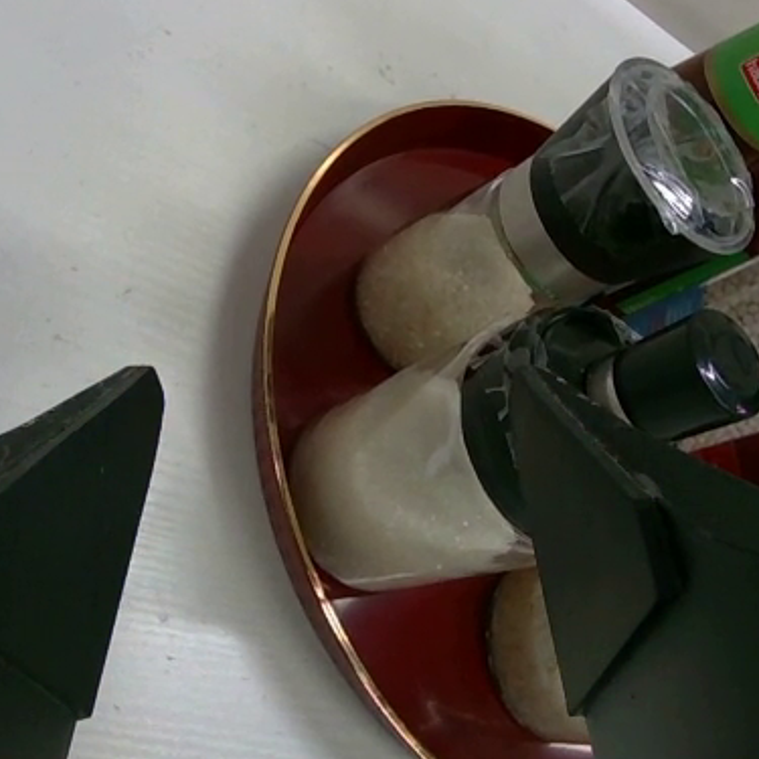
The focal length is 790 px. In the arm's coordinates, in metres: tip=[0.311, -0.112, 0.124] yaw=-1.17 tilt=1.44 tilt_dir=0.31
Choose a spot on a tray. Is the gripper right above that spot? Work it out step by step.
Tray: at (405, 648)
Going straight down, the gripper lands at: (119, 514)
Offset right in the image ≈ 0.102 m
Offset up in the image ≈ -0.030 m
Image right, in the arm's axes = (cos(yaw), sin(yaw)) = (cos(-1.17), sin(-1.17)) = (0.390, -0.921)
Image up, in the arm's axes = (-sin(yaw), cos(yaw)) = (0.921, 0.390)
Move = offset right * image right + offset up * image up = 0.102 * (0.390, -0.921) + (-0.030) * (0.921, 0.390) = (0.012, -0.106) m
Goal = tip + move = (0.311, -0.112) + (0.012, -0.106) = (0.323, -0.218) m
Distance to move = sqrt(0.012^2 + (-0.106)^2) = 0.107 m
Lined up (within 0.02 m)? 0.107 >= 0.02, so no
